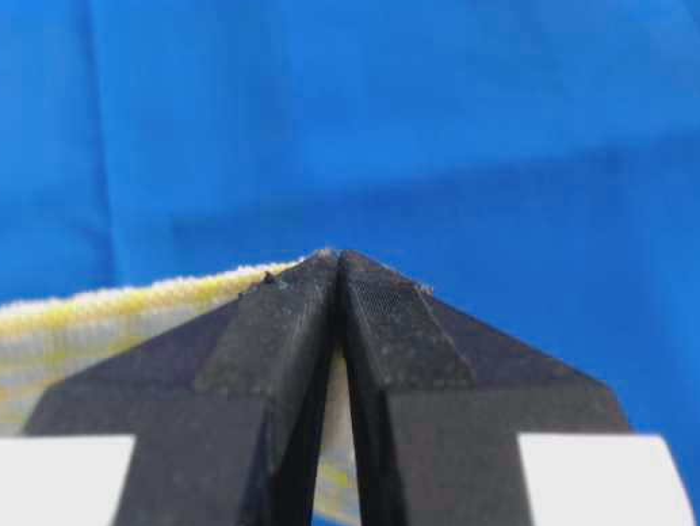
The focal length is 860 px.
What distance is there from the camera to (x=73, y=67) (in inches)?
13.72

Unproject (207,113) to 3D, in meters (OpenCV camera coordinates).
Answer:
(-0.057, -0.061, 0.346)

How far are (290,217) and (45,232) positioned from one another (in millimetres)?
94

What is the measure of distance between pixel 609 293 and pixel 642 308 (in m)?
0.01

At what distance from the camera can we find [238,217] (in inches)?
13.11

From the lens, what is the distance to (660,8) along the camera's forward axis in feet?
1.25

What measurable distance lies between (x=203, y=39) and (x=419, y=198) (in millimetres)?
113

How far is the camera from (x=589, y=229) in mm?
342

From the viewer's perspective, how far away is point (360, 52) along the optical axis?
14.25 inches

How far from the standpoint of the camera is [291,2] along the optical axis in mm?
368

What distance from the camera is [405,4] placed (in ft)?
1.22

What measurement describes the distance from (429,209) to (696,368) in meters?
0.12

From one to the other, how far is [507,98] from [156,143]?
14.5 centimetres

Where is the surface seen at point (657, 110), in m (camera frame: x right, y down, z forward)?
(0.129, -0.064, 0.364)

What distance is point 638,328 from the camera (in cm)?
32.6

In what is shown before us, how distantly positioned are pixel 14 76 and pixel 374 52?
5.84 inches

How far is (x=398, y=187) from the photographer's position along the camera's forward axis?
0.34 metres

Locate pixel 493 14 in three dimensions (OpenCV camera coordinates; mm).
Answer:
(62, -108, 373)
